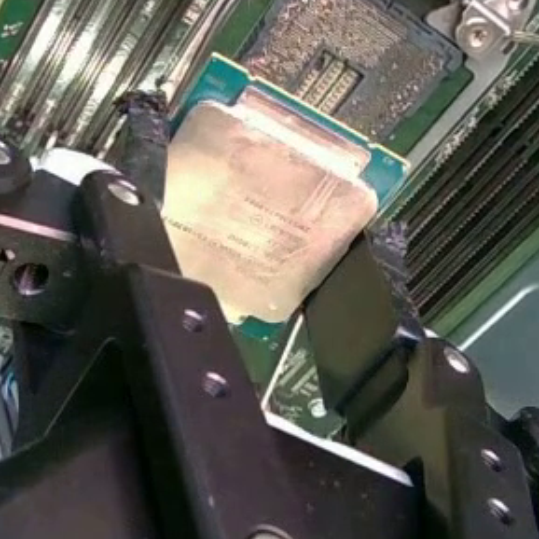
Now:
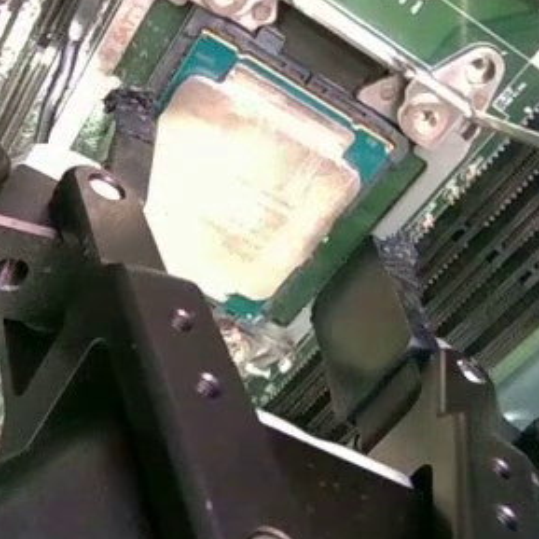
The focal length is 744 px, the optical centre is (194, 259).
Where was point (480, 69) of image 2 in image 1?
[517, 1]
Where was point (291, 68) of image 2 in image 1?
out of view
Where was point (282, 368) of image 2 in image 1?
hidden
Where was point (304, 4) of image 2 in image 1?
out of view
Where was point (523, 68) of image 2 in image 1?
out of view
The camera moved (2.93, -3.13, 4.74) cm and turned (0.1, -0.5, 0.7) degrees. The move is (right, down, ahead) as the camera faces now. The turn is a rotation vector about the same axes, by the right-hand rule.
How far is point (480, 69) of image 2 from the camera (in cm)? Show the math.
Same point in image 1: (517, 1)
Lens distortion: small
Without the rotation = (517, 1) rotated by (-0.1, 0.5, -0.7) degrees = (521, -3)
Shift in y = -3 - 69 = -72 px
Pixels from centre = -3 - 259 = -262 px
Depth = (focal length * move down - pixels from centre * move ahead) / shift = (744 * (-3.13) - (-262) * 4.74) / (-72) = (-2328.72 - (-1241.88)) / (-72) = -1086.84 / (-72) = 15.1 cm
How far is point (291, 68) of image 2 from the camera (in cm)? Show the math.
Same point in image 1: out of view, so can't triangulate
Depth ≈ 14.2 cm
